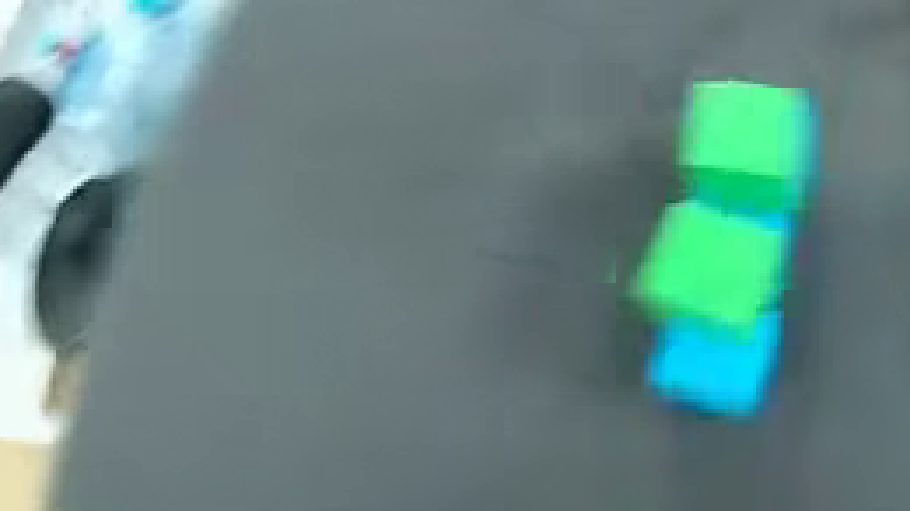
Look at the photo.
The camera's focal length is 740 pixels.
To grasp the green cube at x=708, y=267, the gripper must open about 37 millimeters.
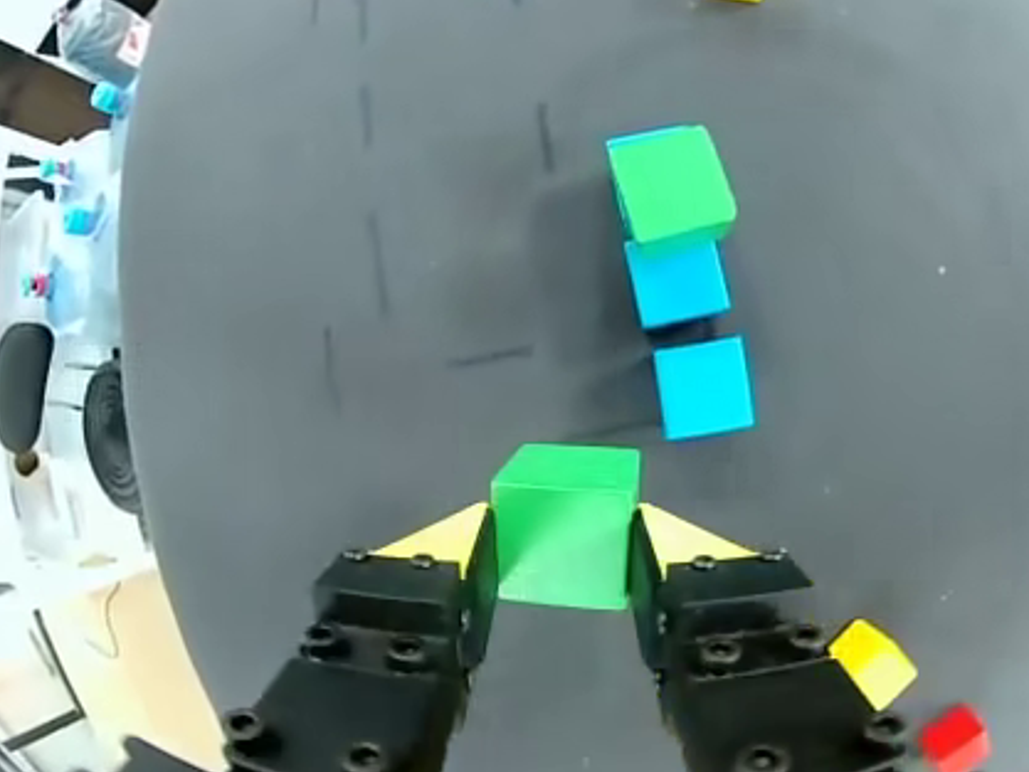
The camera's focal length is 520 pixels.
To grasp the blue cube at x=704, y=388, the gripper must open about 31 millimeters.
